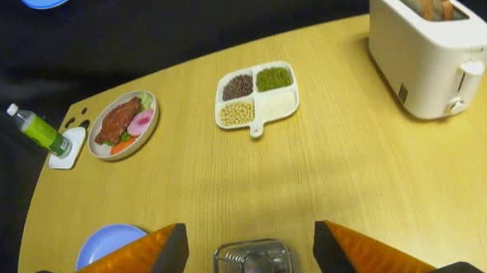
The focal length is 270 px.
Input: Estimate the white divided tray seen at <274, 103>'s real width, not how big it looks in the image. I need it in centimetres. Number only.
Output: 16.4
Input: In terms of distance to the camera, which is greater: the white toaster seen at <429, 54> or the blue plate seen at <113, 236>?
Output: blue plate
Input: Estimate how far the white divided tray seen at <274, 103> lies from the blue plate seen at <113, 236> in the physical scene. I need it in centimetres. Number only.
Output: 38.8
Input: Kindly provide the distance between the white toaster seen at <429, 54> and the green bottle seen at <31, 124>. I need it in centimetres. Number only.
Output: 78.4
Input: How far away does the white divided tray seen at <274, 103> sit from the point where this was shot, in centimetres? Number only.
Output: 47.4
